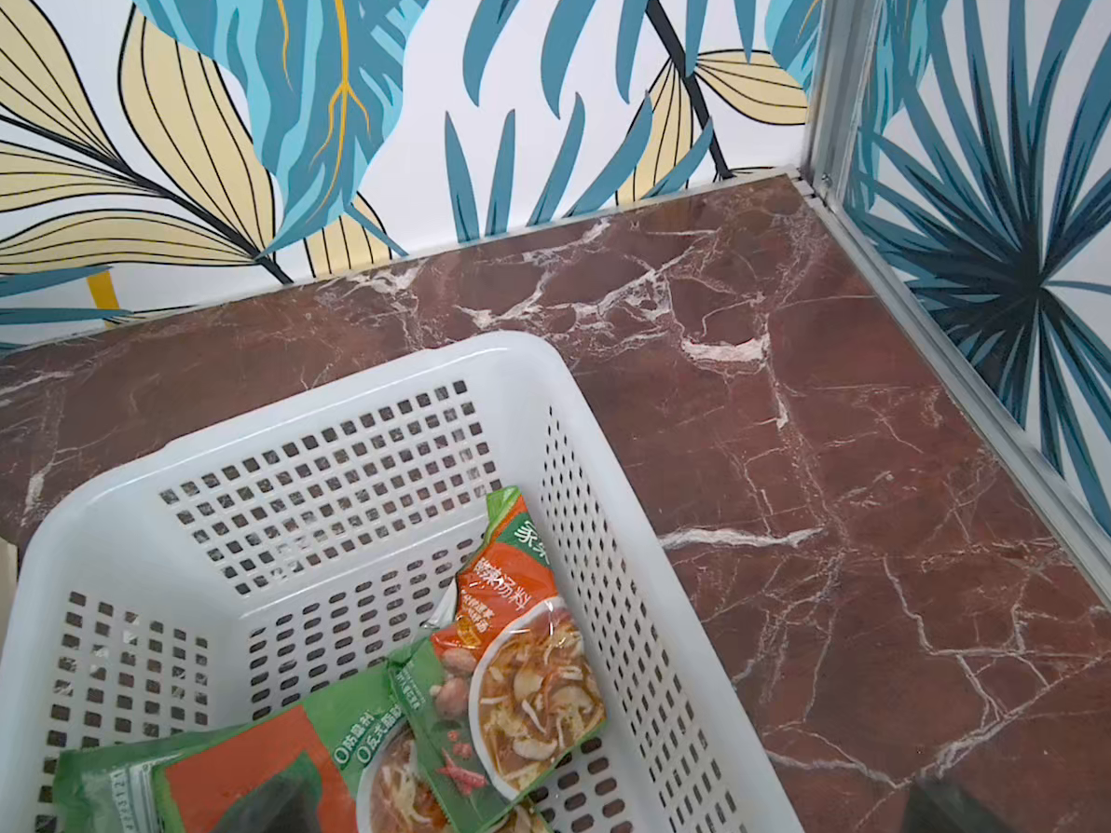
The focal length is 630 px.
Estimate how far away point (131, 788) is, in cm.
25.0
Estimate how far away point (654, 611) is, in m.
0.252
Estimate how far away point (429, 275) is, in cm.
55.9
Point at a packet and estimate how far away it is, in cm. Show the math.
Position in the image: (498, 689)
Edge pixels: (401, 703), (578, 630)
Span in pixels = sqrt((578 - 401)^2 + (703 - 630)^2) = 191 px
Actual span ≈ 9.5 cm
Distance from the camera = focal length * actual span / span in pixels = 630 * 9.5 / 191 = 31.3 cm
